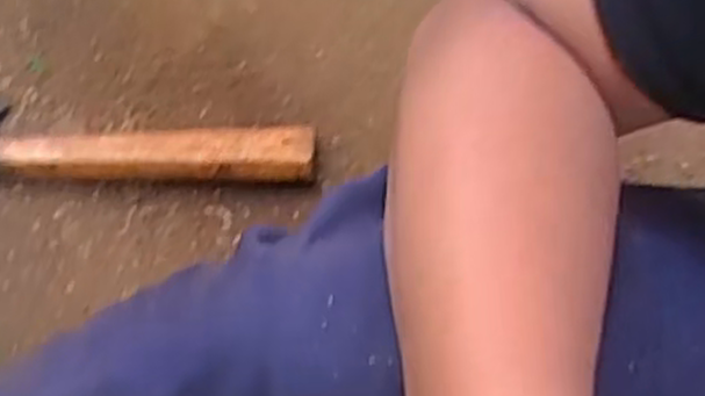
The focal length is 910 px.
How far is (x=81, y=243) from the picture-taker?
0.714m

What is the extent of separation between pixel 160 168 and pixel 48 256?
0.117 m

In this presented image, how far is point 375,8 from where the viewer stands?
781 mm

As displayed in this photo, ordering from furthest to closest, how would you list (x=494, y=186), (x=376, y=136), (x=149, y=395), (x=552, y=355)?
(x=376, y=136) > (x=149, y=395) > (x=494, y=186) > (x=552, y=355)

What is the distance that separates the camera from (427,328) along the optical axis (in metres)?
0.264

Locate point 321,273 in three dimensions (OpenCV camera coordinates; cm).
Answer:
(-1.1, 2.5, 30.7)

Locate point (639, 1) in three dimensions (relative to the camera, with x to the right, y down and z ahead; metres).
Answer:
(0.094, -0.065, 0.308)

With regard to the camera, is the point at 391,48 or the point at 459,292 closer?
the point at 459,292

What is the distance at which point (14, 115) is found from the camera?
0.756 metres

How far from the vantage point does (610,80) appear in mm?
327

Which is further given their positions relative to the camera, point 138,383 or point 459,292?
point 138,383

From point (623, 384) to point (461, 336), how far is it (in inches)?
4.41

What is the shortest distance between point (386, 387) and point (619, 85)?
134 mm

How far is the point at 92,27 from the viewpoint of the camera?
2.607 ft

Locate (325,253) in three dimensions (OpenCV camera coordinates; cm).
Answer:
(-0.9, 1.9, 31.5)

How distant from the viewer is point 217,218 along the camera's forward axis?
2.390 feet

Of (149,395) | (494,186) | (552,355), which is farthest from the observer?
(149,395)

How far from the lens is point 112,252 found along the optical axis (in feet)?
2.330

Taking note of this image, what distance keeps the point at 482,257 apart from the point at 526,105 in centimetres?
6.1

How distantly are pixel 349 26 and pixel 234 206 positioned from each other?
183 millimetres

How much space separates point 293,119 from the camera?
74.2cm

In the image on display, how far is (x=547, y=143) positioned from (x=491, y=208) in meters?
0.033
